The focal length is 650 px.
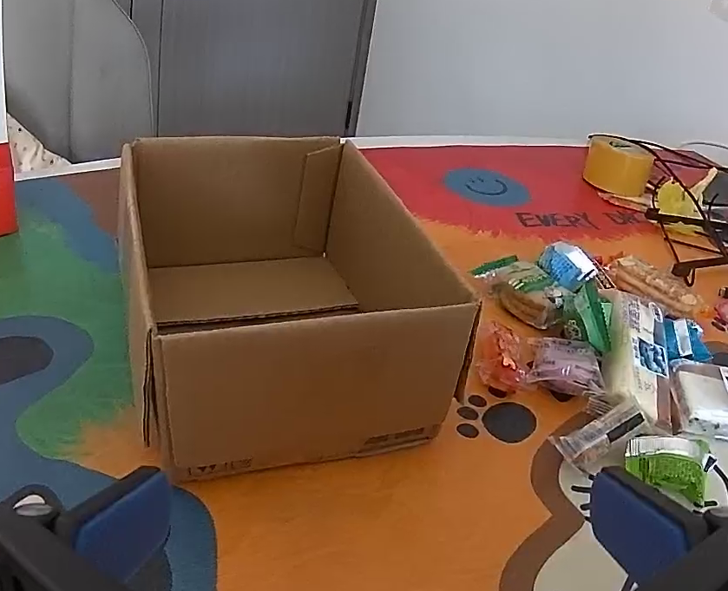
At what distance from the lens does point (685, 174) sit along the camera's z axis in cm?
83.5

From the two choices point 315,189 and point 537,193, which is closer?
point 315,189

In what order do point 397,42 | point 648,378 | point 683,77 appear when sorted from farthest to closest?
point 397,42 > point 683,77 > point 648,378

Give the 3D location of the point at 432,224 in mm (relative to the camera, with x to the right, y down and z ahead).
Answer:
(61, -64, 578)

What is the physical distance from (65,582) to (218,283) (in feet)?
1.261

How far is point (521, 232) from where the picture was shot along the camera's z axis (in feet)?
1.945

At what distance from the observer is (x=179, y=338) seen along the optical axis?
248 millimetres

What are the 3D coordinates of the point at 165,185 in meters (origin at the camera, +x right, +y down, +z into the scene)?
(-0.135, -0.075, 0.422)

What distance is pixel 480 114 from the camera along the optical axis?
5.296 ft

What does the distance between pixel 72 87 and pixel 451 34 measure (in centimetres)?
109.8

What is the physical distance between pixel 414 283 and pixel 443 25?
60.96 inches

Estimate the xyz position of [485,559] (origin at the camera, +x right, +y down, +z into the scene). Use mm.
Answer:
(60, 130, 297)

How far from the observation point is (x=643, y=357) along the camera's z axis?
15.88 inches

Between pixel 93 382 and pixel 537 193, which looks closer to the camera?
pixel 93 382

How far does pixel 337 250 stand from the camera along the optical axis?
468mm

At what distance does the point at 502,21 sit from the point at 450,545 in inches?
56.73

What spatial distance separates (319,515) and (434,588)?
67mm

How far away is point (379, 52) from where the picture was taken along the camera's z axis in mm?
2074

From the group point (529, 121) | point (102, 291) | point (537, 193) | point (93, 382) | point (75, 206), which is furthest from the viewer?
point (529, 121)

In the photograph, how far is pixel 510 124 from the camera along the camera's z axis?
59.56 inches

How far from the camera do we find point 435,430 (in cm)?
35.4

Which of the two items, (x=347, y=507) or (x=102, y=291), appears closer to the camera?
(x=347, y=507)

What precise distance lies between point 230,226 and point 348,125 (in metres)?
1.937
